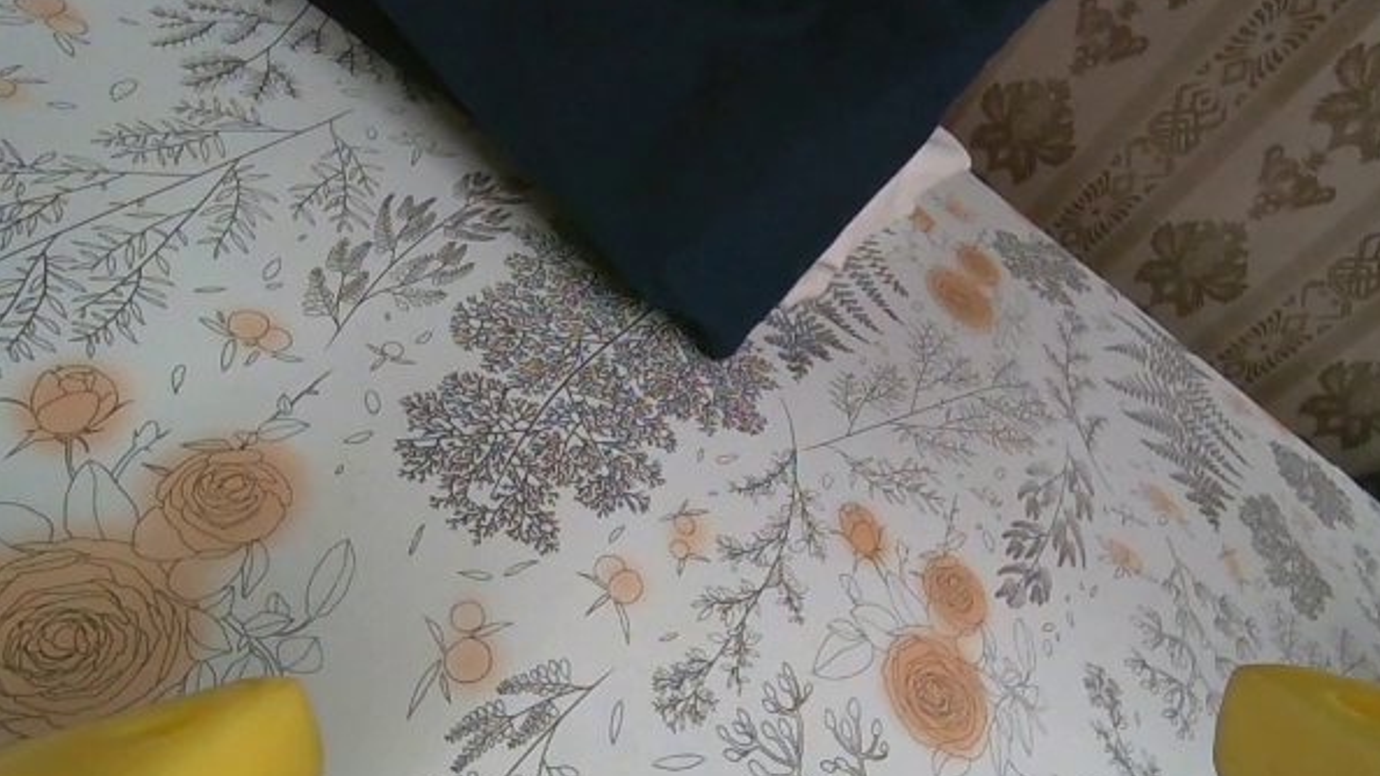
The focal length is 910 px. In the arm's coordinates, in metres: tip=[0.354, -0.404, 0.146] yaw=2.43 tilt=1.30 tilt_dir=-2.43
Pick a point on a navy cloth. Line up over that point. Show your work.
Navy cloth: pixel (712, 38)
Going straight down, the gripper lands: below the picture
Offset right in the picture ≈ 0.006 m
Offset up in the picture ≈ 0.268 m
Picture right, in the arm's axes = (cos(yaw), sin(yaw)) = (cos(2.43), sin(2.43)) = (-0.757, 0.653)
Picture up, in the arm's axes = (-sin(yaw), cos(yaw)) = (-0.653, -0.757)
Move = offset right * picture right + offset up * picture up = 0.006 * (-0.757, 0.653) + 0.268 * (-0.653, -0.757) = (-0.180, -0.199) m
Target = tip + move = (0.354, -0.404) + (-0.180, -0.199) = (0.174, -0.603) m
Length of the move = sqrt((-0.180)^2 + (-0.199)^2) = 0.268 m
Lined up already (within 0.02 m)? 0.268 >= 0.02, so no
